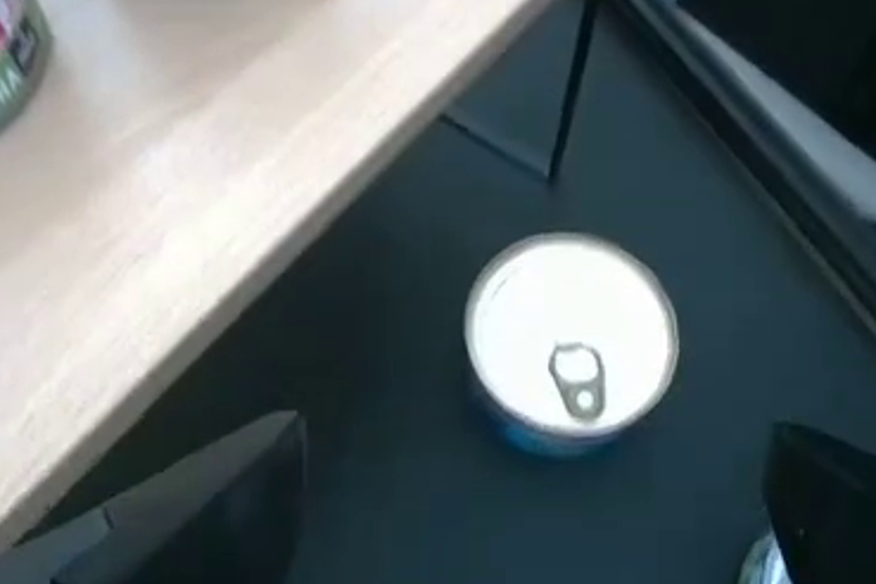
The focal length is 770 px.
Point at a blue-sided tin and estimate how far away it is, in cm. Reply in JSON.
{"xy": [570, 347], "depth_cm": 30.5}
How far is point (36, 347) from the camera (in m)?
0.179
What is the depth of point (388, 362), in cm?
34.2
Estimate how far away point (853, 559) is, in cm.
8.6
